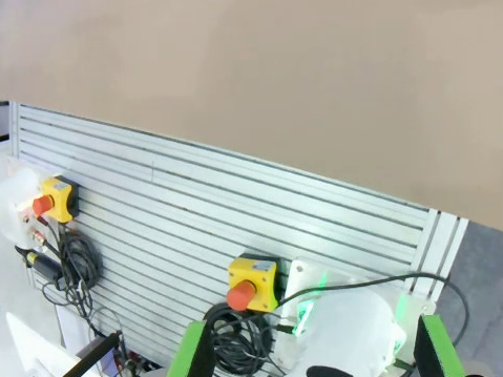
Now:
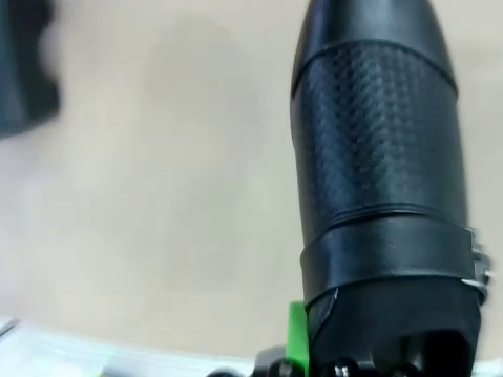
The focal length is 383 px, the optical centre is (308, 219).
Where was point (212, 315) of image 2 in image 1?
[149, 80]
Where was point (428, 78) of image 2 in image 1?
out of view
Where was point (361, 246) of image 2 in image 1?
moved
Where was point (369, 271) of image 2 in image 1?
moved
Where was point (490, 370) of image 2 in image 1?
[408, 258]
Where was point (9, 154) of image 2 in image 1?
out of view
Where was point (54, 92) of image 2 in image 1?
out of view
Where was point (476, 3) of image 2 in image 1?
out of view
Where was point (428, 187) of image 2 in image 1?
out of view
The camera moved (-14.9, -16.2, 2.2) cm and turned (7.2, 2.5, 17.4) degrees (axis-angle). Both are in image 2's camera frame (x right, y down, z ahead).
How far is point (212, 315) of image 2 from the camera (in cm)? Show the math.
Same point in image 1: (149, 80)
Lens distortion: too large to triangulate
Depth ≈ 42.2 cm
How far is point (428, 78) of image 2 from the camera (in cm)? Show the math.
Same point in image 1: out of view, so can't triangulate
Depth ≈ 13.5 cm
